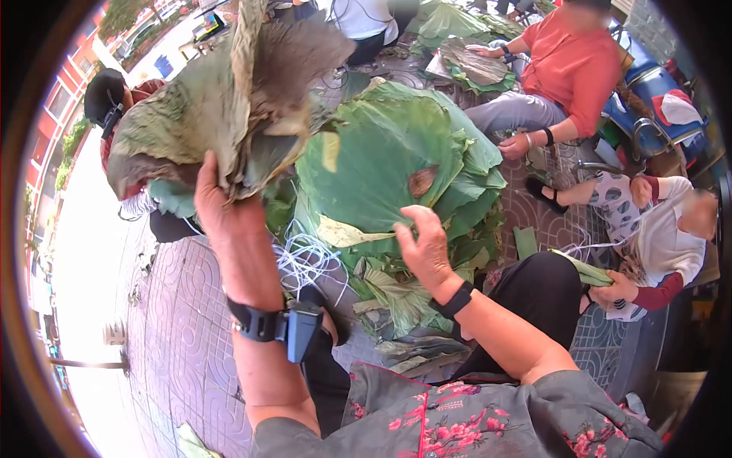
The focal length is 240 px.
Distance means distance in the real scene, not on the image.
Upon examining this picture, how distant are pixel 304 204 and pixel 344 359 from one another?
580 millimetres

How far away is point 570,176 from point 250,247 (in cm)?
138.7

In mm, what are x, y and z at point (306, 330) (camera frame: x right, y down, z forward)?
(-73, 102, 216)

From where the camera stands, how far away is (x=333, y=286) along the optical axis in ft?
2.672

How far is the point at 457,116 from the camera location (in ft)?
1.977

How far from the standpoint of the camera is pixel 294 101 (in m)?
0.190

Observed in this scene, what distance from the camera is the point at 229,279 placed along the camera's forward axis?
0.197 m

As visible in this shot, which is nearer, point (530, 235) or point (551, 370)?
point (551, 370)

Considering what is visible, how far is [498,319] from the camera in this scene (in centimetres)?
29.2

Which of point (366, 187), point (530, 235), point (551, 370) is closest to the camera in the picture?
point (551, 370)

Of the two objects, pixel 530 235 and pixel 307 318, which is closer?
pixel 307 318

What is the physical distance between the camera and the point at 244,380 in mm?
210

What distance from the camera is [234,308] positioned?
0.203 m

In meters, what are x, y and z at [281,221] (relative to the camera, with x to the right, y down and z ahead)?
(-0.374, -0.035, 0.857)

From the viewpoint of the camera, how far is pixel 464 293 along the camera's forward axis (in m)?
0.321

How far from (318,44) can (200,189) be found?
0.659 ft

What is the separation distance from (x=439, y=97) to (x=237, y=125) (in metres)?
0.600

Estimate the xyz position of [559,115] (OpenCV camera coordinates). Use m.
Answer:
(0.733, -0.463, 0.644)

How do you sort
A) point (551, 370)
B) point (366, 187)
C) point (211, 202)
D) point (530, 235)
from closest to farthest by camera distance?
point (211, 202)
point (551, 370)
point (366, 187)
point (530, 235)

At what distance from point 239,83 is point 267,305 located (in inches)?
8.52

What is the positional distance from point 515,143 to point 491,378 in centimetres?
66.1

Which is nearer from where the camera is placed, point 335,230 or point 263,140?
point 263,140

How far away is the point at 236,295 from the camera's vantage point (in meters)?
0.199
